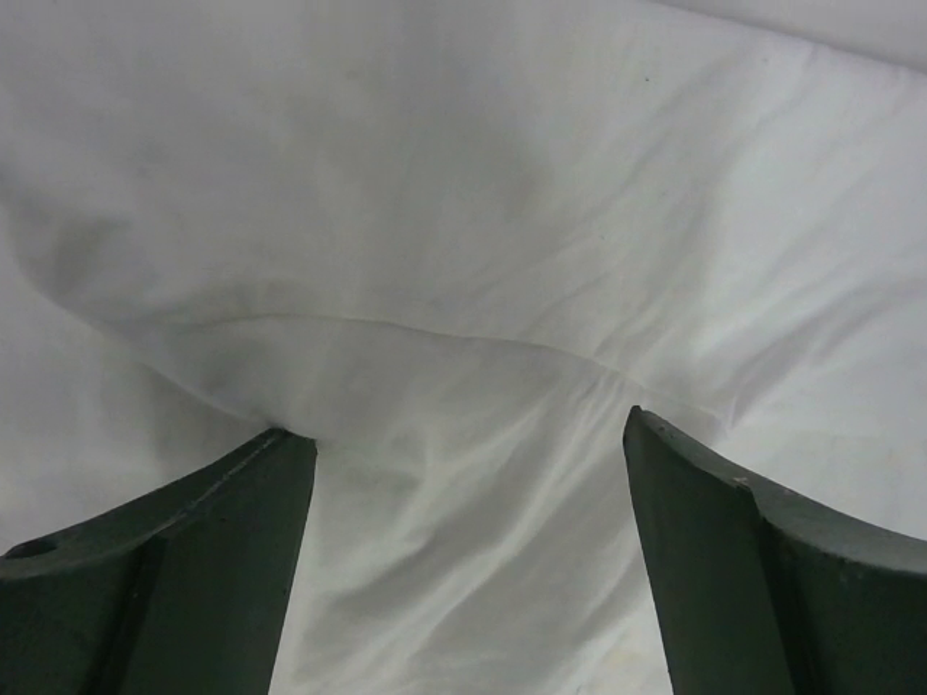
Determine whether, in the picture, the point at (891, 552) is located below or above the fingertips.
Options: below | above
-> below
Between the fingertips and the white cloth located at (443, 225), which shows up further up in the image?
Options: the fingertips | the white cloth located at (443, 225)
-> the white cloth located at (443, 225)
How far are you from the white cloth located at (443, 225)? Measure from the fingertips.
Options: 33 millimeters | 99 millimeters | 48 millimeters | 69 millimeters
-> 48 millimeters
